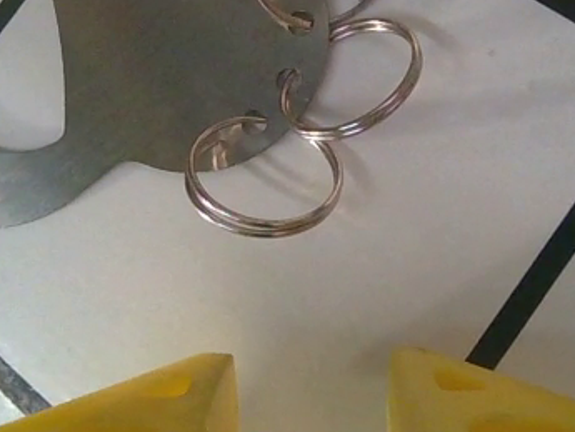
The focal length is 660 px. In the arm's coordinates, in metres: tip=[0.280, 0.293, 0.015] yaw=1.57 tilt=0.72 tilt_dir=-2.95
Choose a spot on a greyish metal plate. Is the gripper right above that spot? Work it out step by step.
Greyish metal plate: at (170, 49)
Spot straight below the gripper: (317, 382)
Gap right in the picture ≈ -0.023 m
Gap up in the picture ≈ 0.053 m
Picture right, in the arm's axes = (cos(yaw), sin(yaw)) = (cos(1.57), sin(1.57)) = (0.001, 1.000)
Picture up, in the arm's axes = (-sin(yaw), cos(yaw)) = (-1.000, 0.001)
Move = gap right × picture right + gap up × picture up = -0.023 × (0.001, 1.000) + 0.053 × (-1.000, 0.001) = (-0.053, -0.023) m
Goal = tip + move = (0.280, 0.293) + (-0.053, -0.023) = (0.227, 0.270) m
Length of the move = √((-0.053)² + (-0.023)²) = 0.058 m
Lined up (within 0.02 m)? 0.058 ≥ 0.02, so no
